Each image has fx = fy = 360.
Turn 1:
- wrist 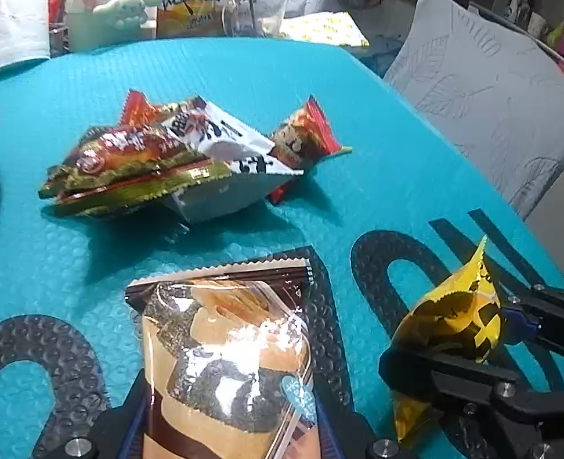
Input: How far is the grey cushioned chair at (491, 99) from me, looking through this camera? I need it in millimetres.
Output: Roughly 561 mm.
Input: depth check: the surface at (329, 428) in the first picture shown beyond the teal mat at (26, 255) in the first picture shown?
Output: No
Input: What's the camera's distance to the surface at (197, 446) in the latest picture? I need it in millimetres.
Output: I'd say 82 mm.
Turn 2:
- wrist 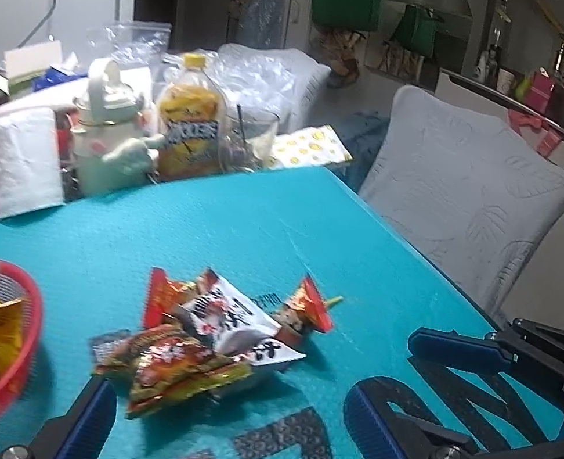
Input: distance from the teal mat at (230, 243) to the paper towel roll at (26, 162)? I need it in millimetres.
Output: About 264 mm apart.
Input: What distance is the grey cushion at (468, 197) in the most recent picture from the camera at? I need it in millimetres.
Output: The grey cushion at (468, 197) in the most recent picture sits about 652 mm away.
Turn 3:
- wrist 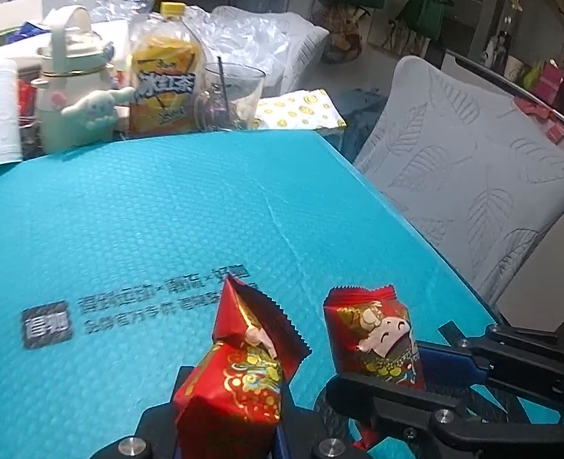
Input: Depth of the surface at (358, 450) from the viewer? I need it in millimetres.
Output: Roughly 71 mm.
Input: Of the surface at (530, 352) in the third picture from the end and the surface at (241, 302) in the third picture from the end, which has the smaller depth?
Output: The nearer one is the surface at (241, 302) in the third picture from the end.
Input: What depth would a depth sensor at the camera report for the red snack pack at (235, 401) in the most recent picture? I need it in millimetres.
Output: Around 82 mm.
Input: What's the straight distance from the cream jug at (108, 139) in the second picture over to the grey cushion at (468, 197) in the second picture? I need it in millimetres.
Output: Roughly 640 mm.
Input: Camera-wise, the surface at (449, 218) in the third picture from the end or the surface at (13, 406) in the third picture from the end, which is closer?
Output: That's the surface at (13, 406) in the third picture from the end.
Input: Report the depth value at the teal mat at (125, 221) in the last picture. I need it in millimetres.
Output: 300 mm.
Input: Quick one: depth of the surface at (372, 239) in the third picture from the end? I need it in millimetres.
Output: The surface at (372, 239) in the third picture from the end sits about 234 mm away.
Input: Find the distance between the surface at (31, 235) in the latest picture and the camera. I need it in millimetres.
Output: Roughly 257 mm from the viewpoint.
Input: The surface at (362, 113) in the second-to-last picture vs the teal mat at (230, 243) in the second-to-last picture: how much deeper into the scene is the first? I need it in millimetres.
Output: About 1599 mm.
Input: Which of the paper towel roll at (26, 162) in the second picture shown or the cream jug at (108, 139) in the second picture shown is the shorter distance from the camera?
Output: The paper towel roll is in front.
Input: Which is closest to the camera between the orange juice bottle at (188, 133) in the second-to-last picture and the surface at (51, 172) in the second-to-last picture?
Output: The surface at (51, 172) in the second-to-last picture is the nearer one.
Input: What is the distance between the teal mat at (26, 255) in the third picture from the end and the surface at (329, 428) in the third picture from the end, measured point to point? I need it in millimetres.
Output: ~178 mm
